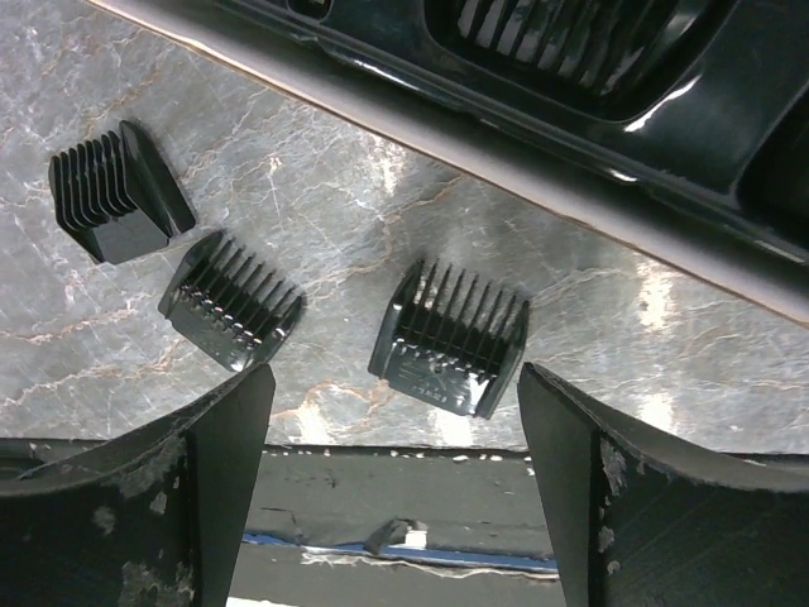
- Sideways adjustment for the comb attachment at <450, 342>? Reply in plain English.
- Measured left/right from the fingertips, the comb attachment at <450, 342> sits 0.019 m right.
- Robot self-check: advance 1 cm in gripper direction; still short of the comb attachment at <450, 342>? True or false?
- True
